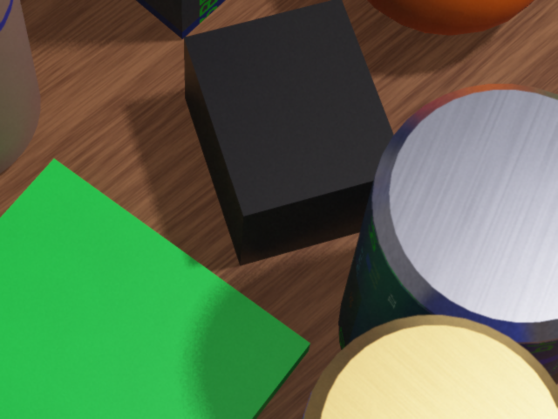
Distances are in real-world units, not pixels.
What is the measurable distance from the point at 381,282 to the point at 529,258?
4.0cm

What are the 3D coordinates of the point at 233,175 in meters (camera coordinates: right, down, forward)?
(-0.014, -0.010, 0.451)

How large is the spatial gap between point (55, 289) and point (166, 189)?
5.3 cm

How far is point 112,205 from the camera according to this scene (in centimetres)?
48.2

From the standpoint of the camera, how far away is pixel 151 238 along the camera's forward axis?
478mm

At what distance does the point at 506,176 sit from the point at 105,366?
15.1 cm

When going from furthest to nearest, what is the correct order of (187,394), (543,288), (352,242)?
1. (352,242)
2. (187,394)
3. (543,288)

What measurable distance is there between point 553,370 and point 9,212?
0.615ft

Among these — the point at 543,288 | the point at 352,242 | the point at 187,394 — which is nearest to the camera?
the point at 543,288

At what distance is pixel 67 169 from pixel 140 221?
0.031 meters

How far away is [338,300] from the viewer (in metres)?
0.482

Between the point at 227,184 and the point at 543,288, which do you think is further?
the point at 227,184

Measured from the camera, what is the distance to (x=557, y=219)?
0.377 metres

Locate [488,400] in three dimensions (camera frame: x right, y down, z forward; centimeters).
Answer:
(5.0, 4.5, 34.4)

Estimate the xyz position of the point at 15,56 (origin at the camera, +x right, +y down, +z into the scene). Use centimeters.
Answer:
(-8.1, -4.7, 44.4)

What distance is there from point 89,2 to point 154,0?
0.090ft

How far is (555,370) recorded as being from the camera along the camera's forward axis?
1.327 ft

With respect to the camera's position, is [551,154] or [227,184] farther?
[227,184]

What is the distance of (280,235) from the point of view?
0.471 meters

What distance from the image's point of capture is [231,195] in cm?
46.0

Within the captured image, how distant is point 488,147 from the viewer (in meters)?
0.384

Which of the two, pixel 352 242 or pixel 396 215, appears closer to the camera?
pixel 396 215

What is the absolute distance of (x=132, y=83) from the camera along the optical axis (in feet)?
1.674
